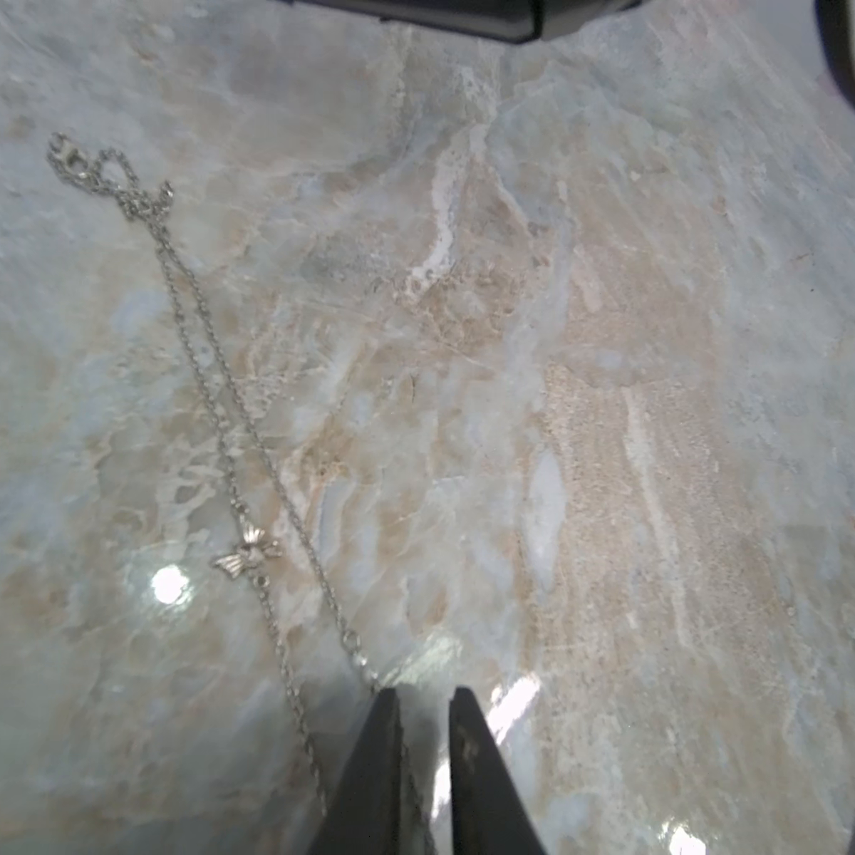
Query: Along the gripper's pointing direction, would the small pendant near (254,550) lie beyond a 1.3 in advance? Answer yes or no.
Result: No.
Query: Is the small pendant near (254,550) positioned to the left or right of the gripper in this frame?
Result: Left for the small pendant near (254,550).
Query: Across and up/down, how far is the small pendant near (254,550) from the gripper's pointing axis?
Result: Go 1.4 in to the left and 0.9 in up.
